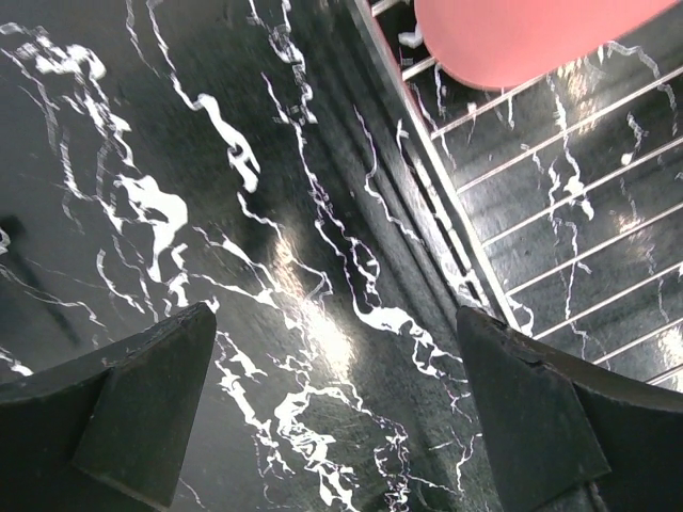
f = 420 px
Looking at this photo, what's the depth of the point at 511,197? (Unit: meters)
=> 0.227 m
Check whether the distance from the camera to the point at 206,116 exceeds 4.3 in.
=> yes
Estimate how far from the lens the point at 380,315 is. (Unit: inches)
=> 9.5 in
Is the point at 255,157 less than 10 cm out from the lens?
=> no
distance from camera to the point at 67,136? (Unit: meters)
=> 0.211 m
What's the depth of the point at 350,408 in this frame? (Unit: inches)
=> 10.0 in
